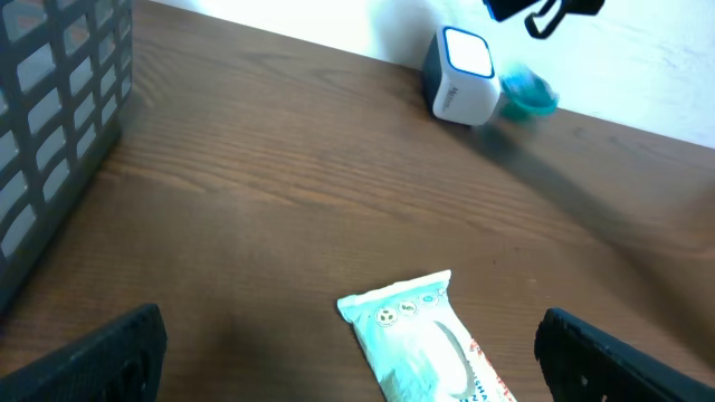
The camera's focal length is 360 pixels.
nearer item, the spot at x=153, y=174 vs the spot at x=124, y=42 = The spot at x=124, y=42.
the spot at x=556, y=217 camera range = 41 centimeters.
camera-to-spot at x=451, y=44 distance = 48 centimeters.
camera-to-spot at x=694, y=171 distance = 65 centimeters.
the spot at x=218, y=328 z-depth = 22 centimeters.
the spot at x=246, y=223 depth value = 28 centimeters.
the spot at x=218, y=328 → the spot at x=246, y=223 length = 8 centimeters.
line length the spot at x=451, y=44 to the spot at x=153, y=174 = 40 centimeters.
